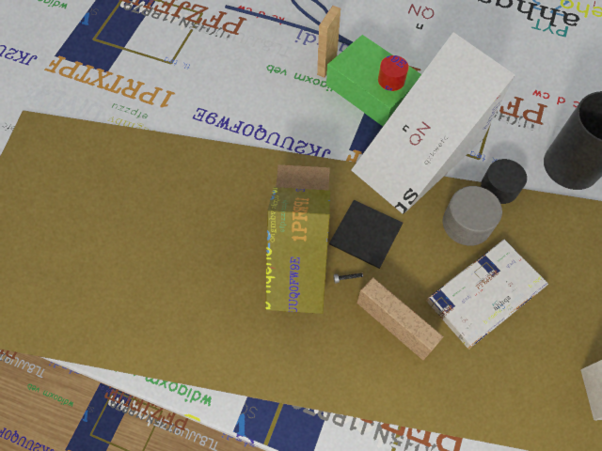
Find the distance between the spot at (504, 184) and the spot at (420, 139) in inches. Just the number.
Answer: 3.2
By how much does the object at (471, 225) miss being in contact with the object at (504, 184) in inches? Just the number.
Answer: 0.5
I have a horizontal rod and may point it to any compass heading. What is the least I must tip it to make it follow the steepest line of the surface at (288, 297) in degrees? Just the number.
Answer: 51
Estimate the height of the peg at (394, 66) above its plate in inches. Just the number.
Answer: 0.7
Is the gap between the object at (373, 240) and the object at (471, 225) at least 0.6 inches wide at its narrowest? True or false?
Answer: true
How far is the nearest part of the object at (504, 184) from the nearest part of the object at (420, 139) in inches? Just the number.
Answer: 1.0
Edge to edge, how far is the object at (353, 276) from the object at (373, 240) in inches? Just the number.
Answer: 0.5
